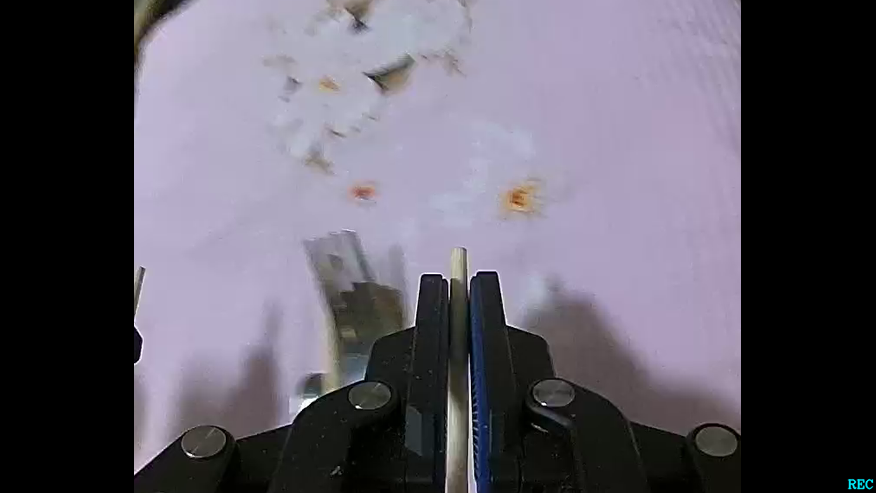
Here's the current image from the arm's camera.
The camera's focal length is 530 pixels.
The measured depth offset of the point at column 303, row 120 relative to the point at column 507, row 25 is 70 mm.
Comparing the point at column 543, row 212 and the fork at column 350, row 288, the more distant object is the fork at column 350, row 288.
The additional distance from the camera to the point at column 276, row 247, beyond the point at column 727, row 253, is 116 mm.
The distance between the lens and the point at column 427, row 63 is 227 mm.
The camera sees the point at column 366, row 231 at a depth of 207 mm.
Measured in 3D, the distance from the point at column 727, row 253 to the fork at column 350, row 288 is 132 mm.
